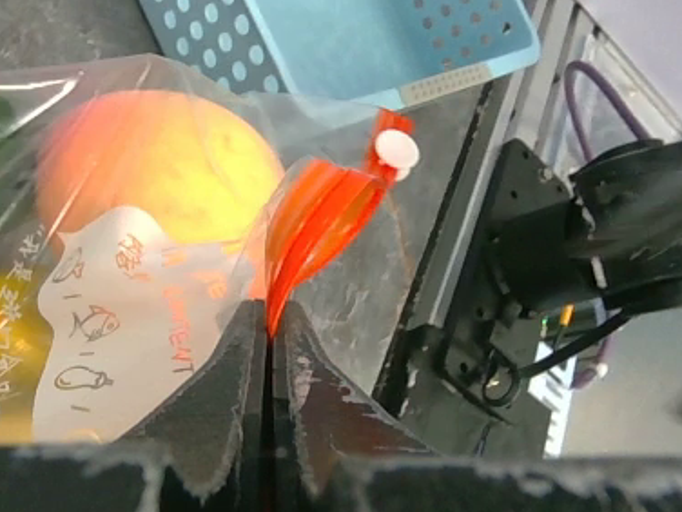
- Compute the depth of point (532, 344) in camera coordinates. Tell me briefly.
- Roughly 467 mm.
- Depth of point (450, 411) from the viewer? Tell me briefly.
- Its depth is about 419 mm.
- Estimate the real-world distance between point (501, 26) and point (379, 329). Tell me briefly.
- They're about 202 mm apart.
- What's the range from the camera to point (350, 55)? Tell me briefly.
- That's 443 mm.
- Give an estimate of the distance between point (350, 55) and point (450, 411). Tell me briefly.
- Close to 224 mm.
- what depth is point (499, 69) at
Tell me briefly.
- 397 mm, roughly.
- Estimate depth: point (559, 385). Tell me briefly.
- It's 489 mm away.
